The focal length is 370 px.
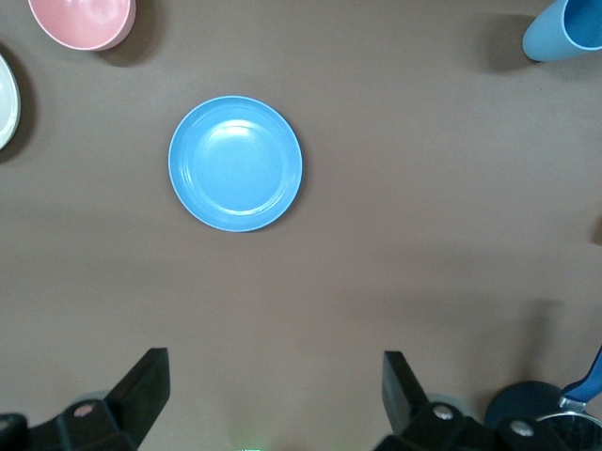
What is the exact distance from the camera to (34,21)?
52.6cm

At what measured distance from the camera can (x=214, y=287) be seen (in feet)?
1.958

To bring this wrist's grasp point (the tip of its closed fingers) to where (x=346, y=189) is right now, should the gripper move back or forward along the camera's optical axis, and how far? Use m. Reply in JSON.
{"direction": "forward", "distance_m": 0.394}

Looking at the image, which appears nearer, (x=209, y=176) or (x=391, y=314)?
(x=209, y=176)

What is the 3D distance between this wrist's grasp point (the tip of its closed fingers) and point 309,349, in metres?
0.473

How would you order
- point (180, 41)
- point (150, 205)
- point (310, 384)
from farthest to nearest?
point (310, 384), point (150, 205), point (180, 41)

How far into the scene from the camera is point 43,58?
53.5 centimetres

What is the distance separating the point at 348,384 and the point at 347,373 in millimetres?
22

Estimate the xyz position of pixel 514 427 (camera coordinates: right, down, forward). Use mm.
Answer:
(56, 54, 96)

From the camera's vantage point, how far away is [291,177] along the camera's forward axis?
547mm

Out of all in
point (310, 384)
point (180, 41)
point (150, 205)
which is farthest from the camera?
point (310, 384)

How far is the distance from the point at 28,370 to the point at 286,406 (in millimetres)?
462

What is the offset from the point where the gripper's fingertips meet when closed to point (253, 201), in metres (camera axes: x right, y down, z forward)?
(-0.066, -0.099, 0.398)

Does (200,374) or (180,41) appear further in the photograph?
(200,374)

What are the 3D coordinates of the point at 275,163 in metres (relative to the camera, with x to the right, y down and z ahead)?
(-0.043, -0.097, 0.549)

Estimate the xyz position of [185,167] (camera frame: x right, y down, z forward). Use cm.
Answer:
(-17.9, -9.0, 55.2)

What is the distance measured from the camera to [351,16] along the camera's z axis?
0.510 meters

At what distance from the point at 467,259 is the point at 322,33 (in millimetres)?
406

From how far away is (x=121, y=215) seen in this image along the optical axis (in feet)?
1.898

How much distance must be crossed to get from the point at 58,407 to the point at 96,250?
313 mm

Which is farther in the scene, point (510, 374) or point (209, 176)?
point (510, 374)

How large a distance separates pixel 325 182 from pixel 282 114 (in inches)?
4.75

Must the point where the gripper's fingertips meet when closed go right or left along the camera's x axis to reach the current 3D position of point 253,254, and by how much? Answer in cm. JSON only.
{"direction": "left", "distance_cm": 6.9}

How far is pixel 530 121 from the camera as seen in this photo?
1.734 ft

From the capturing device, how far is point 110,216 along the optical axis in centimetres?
57.9

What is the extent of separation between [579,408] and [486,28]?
22.43 inches

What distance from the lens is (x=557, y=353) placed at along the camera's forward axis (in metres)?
0.598
